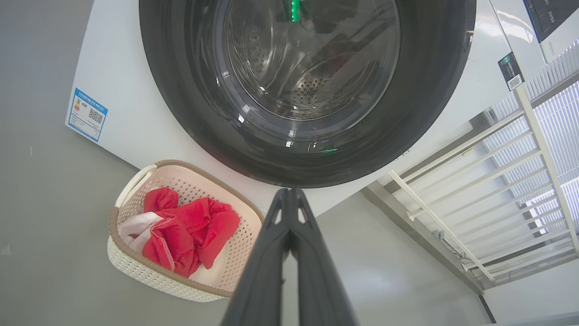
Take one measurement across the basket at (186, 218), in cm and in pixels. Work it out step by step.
Real size ≈ 23.5 cm
Edge pixels: (157, 288), (206, 173)
Size in pixels = √((206 − 157)² + (288 − 173)²) = 125 px
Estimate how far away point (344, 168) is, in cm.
43.4
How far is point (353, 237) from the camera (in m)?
1.09
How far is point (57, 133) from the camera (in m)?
0.46
